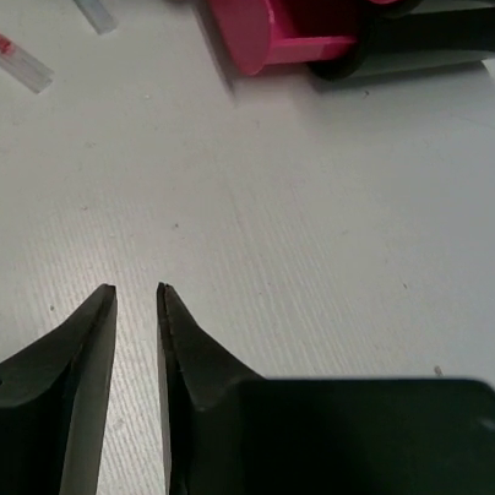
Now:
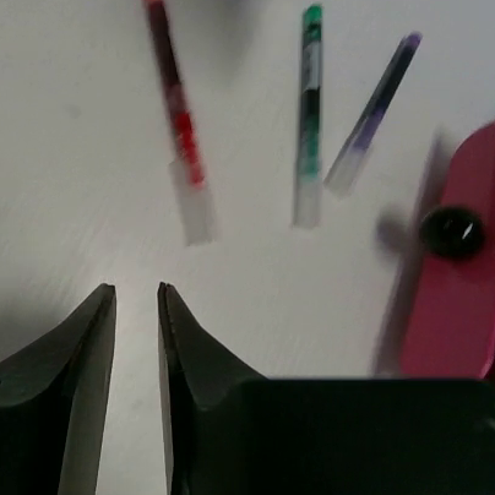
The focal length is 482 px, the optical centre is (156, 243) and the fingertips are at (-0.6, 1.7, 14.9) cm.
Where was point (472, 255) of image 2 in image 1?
out of view
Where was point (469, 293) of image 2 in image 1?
out of view
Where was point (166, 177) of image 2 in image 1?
out of view
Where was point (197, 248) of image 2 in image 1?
[45, 90]
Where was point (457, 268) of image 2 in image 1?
out of view
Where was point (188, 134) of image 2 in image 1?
out of view
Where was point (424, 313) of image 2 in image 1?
[226, 22]
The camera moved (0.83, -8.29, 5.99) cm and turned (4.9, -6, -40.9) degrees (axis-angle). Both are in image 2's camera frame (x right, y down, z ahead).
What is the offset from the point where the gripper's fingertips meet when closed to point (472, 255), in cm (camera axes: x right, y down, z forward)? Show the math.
Same point in image 1: out of view, so can't triangulate
Estimated depth: about 25.4 cm
Right of the camera: about 16.9 cm
Down from the camera: about 0.6 cm
From the fingertips = (right, down, depth) - fingertips = (16.9, 0.6, 25.4) - (-0.6, 1.7, 14.9) = (17.5, -1.1, 10.5) cm
Would closing now pinch that exact spot? no
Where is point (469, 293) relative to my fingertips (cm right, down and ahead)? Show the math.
Same point in image 1: out of view, so can't triangulate
Estimated depth: about 24.4 cm
Right of the camera: about 16.1 cm
Down from the camera: about 2.6 cm
From the fingertips = (right, down, depth) - fingertips = (16.1, 2.6, 24.4) - (-0.6, 1.7, 14.9) = (16.7, 0.9, 9.5) cm
Would closing now pinch that exact spot? no
